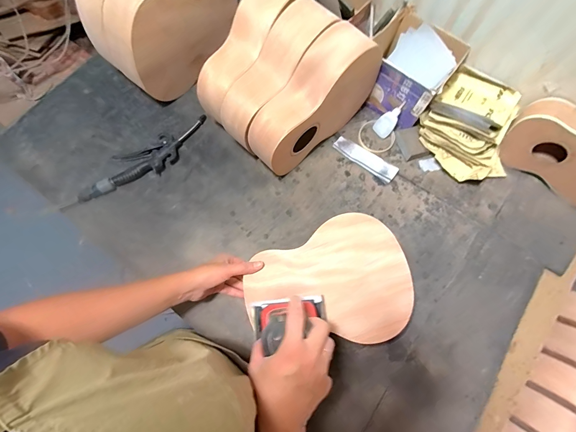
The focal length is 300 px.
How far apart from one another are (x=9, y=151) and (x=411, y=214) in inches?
35.94

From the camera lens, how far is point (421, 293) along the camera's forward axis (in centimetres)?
61.3

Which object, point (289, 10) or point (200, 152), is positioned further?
point (200, 152)

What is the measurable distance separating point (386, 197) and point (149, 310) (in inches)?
20.17

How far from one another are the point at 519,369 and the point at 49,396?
72.4cm

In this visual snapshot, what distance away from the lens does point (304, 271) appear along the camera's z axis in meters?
0.547

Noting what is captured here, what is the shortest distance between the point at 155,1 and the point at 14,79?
1349 mm

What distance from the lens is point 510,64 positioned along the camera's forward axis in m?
0.616

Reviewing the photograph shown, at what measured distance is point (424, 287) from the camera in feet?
2.015

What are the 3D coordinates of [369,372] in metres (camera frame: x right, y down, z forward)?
(0.154, 0.298, 0.571)

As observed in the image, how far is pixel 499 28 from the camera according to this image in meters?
0.575

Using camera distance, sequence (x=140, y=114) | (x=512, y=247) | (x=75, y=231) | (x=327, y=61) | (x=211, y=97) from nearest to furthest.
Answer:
1. (x=327, y=61)
2. (x=211, y=97)
3. (x=512, y=247)
4. (x=140, y=114)
5. (x=75, y=231)

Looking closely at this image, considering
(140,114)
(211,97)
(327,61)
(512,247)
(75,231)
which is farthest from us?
(75,231)

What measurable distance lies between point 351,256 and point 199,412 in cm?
36.8

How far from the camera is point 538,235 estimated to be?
63.4 cm

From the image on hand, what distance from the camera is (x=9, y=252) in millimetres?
1570

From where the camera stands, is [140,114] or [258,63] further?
[140,114]

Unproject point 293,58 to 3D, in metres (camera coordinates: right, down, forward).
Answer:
(0.009, -0.280, 0.534)

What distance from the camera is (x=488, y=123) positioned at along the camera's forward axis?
0.594m

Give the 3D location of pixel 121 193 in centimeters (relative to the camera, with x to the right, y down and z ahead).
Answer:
(-36.6, -4.9, 65.9)

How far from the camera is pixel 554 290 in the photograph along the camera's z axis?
24.09 inches
